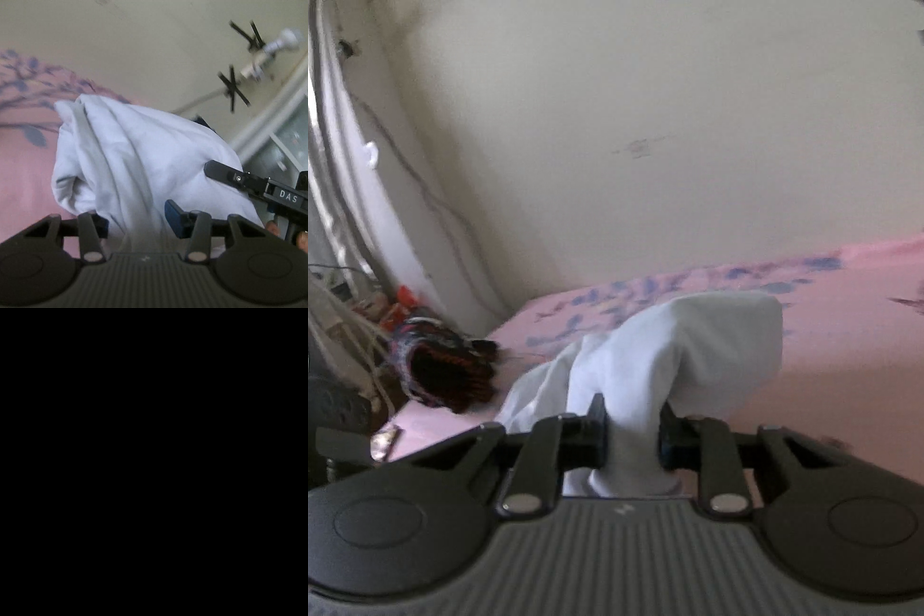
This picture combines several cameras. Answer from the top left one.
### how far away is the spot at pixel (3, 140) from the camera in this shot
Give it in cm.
About 14.6cm from the camera.

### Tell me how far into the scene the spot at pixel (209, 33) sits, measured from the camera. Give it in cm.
Looks like 43.8cm.

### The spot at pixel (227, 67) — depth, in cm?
Roughly 53.9cm.

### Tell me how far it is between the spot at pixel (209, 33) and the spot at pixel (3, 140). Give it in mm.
Approximately 573mm.

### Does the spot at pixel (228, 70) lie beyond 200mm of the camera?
Yes.

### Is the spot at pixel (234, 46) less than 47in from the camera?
Yes.

